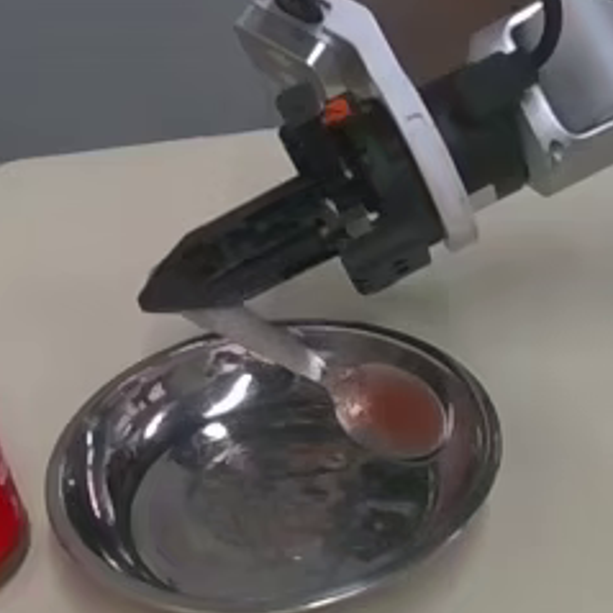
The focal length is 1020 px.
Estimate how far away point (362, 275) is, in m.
0.340
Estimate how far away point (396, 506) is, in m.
0.307
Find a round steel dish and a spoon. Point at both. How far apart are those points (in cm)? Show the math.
Round steel dish: at (211, 491), depth ≈ 32.9 cm
Spoon: at (388, 409), depth ≈ 33.0 cm
Offset in the image plane ≈ 6.3 cm
Depth offset = 33.0 − 32.9 = 0.1 cm
Total distance = √(offset in the image plane² + depth offset²) = √(6.3² + 0.1²) = 6.3 cm
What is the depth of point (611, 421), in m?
0.329
